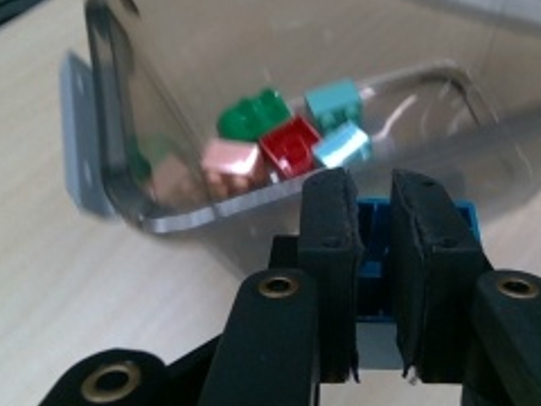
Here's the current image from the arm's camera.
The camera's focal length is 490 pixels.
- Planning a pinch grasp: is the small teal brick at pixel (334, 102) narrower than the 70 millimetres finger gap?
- yes
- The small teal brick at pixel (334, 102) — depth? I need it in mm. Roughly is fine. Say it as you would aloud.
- three hundred three millimetres
